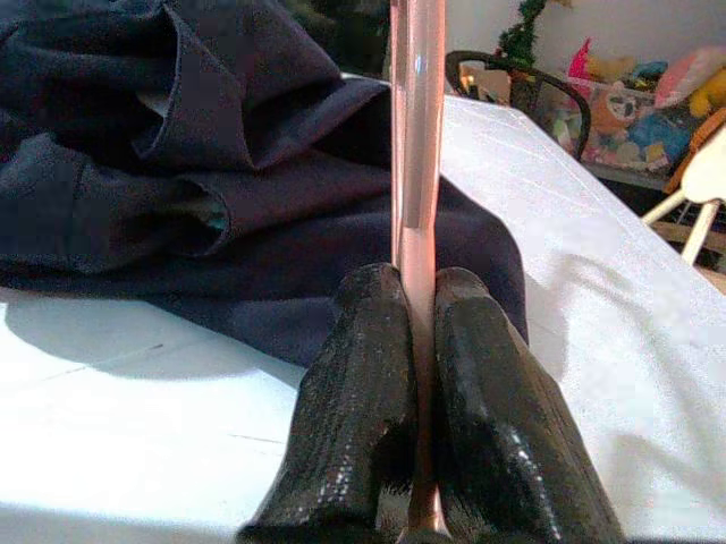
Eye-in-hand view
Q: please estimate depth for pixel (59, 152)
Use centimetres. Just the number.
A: 14.1
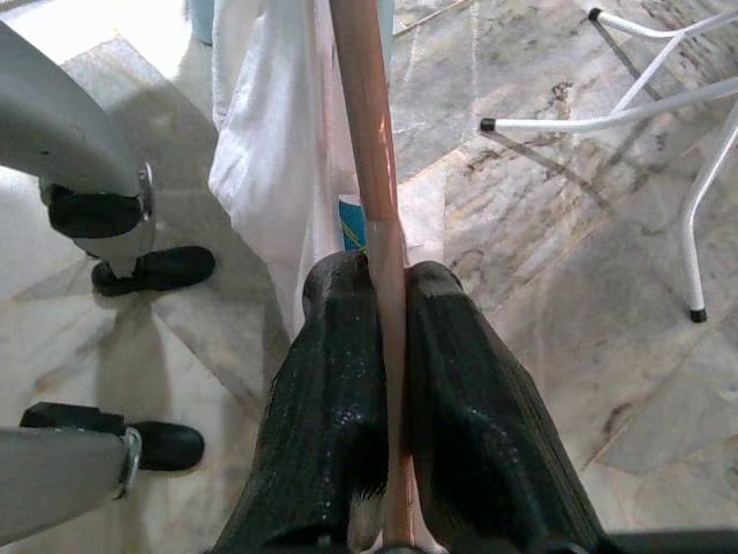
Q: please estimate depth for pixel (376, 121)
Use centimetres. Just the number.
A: 7.3
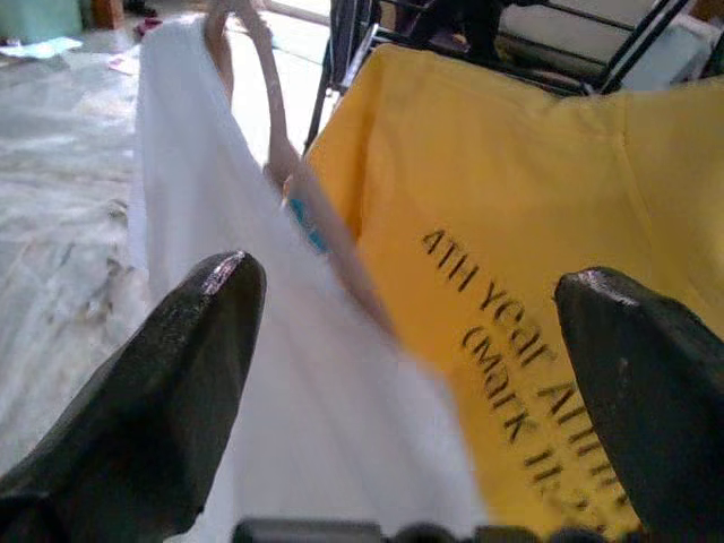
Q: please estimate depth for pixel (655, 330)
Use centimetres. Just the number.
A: 7.2
